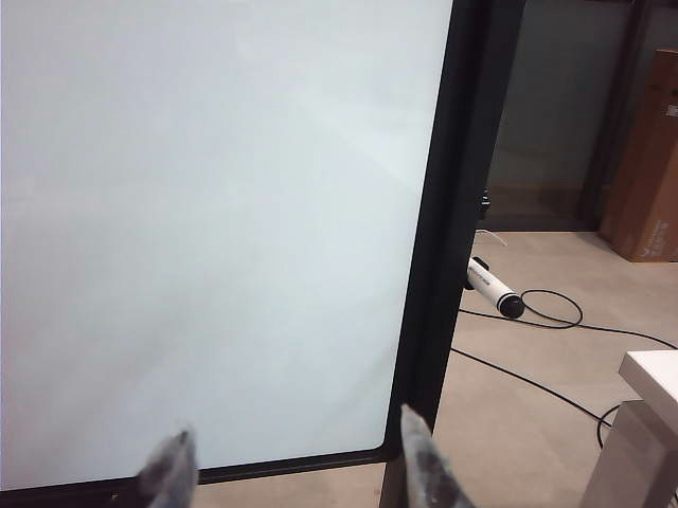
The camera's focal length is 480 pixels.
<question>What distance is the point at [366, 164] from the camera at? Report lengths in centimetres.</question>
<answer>It's roughly 29.6 cm from the lens.</answer>
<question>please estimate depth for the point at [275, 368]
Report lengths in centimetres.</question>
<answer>I'd estimate 34.5 cm.</answer>
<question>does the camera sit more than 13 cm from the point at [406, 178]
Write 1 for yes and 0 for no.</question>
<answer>1</answer>
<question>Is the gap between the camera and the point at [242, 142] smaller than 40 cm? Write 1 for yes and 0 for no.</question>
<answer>1</answer>
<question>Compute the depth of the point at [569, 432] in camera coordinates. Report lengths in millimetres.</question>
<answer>Its depth is about 1385 mm.</answer>
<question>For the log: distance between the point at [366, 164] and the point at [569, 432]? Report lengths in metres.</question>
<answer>Just about 1.380 m.</answer>
